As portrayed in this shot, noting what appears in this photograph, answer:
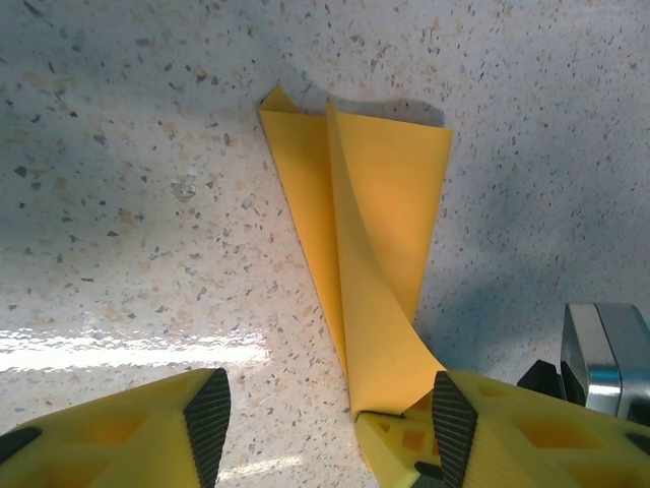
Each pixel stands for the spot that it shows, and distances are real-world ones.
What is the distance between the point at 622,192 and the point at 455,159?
0.202m

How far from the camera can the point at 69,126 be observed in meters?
0.100

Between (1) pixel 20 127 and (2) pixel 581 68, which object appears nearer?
(1) pixel 20 127

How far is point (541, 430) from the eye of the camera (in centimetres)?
6.9

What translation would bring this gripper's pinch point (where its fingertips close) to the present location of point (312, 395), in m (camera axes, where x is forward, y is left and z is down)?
(0.088, 0.007, 0.036)

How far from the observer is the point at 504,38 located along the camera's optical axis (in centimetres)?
17.6

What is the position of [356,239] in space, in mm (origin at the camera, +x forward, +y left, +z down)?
(152, -12, -2)

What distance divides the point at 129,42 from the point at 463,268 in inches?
7.16

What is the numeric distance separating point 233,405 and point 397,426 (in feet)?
0.253

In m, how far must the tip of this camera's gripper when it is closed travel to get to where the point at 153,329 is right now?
0.069

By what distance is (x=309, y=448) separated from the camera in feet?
0.630

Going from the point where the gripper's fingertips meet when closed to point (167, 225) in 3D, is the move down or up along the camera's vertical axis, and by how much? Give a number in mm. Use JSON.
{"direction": "up", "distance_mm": 40}

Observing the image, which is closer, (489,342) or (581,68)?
(581,68)

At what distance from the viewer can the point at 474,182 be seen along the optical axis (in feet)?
0.646

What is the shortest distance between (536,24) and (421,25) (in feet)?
0.246

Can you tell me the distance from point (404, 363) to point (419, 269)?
4.4 cm

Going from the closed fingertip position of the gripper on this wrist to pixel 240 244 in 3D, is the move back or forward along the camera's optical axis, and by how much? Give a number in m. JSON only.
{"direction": "forward", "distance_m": 0.044}

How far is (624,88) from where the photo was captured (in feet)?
0.816

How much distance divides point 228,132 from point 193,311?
0.061 m

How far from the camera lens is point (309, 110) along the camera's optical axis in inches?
5.33

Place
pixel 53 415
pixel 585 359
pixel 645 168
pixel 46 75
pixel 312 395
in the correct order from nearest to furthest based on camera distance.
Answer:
pixel 53 415
pixel 46 75
pixel 585 359
pixel 312 395
pixel 645 168

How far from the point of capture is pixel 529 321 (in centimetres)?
28.0

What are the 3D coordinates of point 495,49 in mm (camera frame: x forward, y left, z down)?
(175, -76, -87)

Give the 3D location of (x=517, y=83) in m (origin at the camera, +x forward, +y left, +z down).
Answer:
(0.191, -0.094, -0.078)

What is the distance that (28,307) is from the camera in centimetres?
10.8

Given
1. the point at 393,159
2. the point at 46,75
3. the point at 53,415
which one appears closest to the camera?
the point at 53,415

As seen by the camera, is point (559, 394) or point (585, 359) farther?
point (559, 394)
